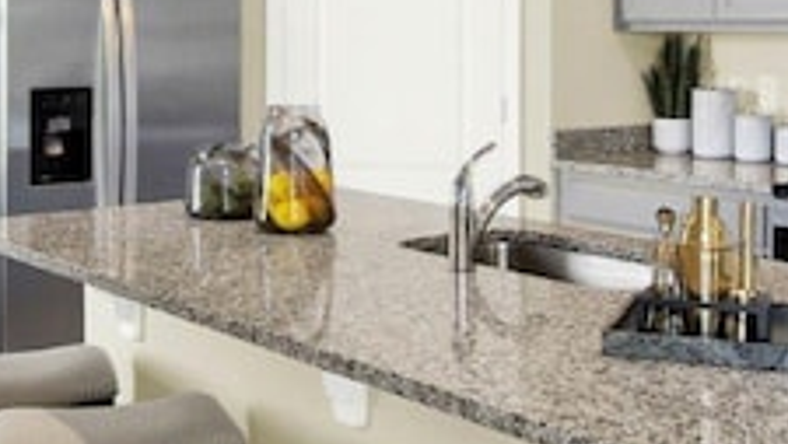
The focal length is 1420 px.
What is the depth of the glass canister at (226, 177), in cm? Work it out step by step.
Edge pixels: (222, 143), (222, 220)
True span ≈ 17.0 cm
Span in the image = 220 − 143 = 77 px
Depth = focal length × true span ÷ span in the image = 1420 × 17.0 ÷ 77 = 313.5 cm
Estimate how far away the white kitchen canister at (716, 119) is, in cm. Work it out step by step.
Edge pixels: (715, 87), (710, 160)
True span ≈ 25.6 cm
Span in the image = √((715 − 710)² + (160 − 87)²) = 73 px
Depth = focal length × true span ÷ span in the image = 1420 × 25.6 ÷ 73 = 498.0 cm
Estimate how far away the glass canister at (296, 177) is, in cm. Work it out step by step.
Edge pixels: (300, 105), (295, 234)
True span ≈ 26.7 cm
Span in the image = √((300 − 295)² + (234 − 105)²) = 129 px
Depth = focal length × true span ÷ span in the image = 1420 × 26.7 ÷ 129 = 293.9 cm
